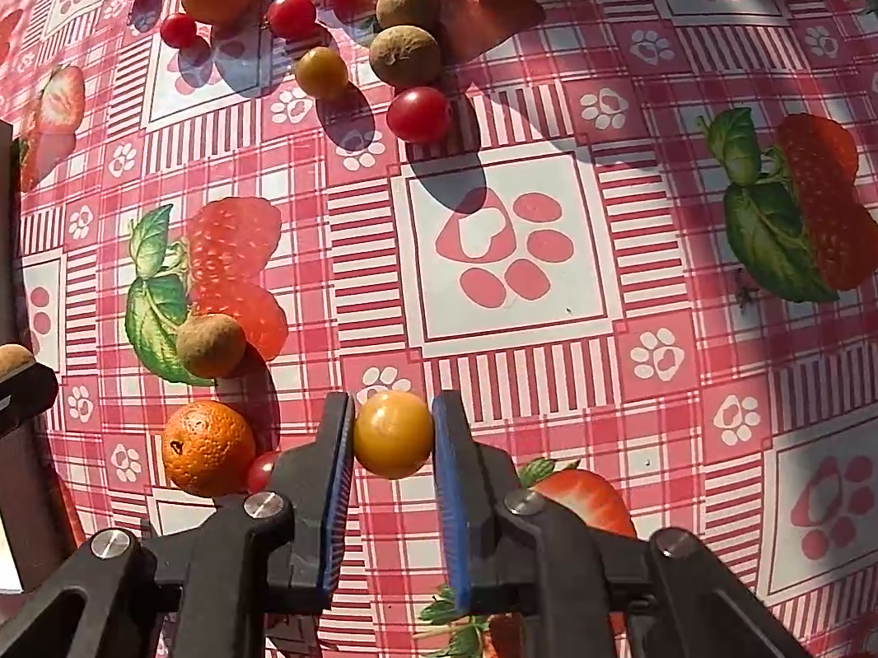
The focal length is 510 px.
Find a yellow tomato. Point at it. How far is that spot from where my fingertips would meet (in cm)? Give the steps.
Where the fingertips would meet: at (394, 420), depth: about 12.9 cm
Yellow tomato: at (392, 433), depth: about 11.3 cm
Forward = object depth - fingertip depth = 11.3 - 12.9 = -1.6 cm
Right of the fingertips: about -0.1 cm
Down from the fingertips: about -0.1 cm
Straight-line distance = sqrt(forward^2 + right^2 + down^2) = sqrt((-1.6)^2 + (-0.1)^2 + (-0.1)^2) = 1.6 cm
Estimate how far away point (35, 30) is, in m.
0.290
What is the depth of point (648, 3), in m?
0.180
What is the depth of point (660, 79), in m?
0.174
